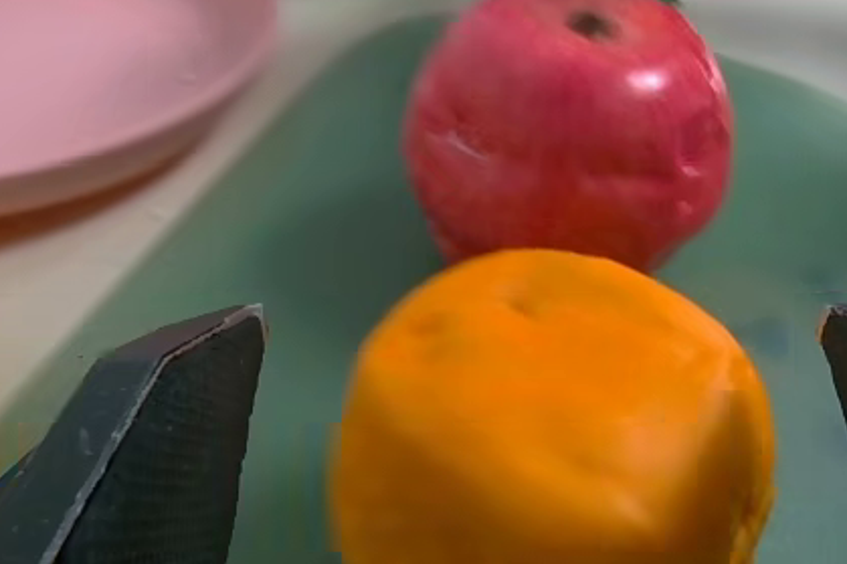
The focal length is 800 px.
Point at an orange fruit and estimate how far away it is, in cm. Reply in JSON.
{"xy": [550, 474], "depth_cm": 9.3}
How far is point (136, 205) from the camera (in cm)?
21.6
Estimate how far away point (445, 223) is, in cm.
17.0
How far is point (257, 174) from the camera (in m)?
0.230
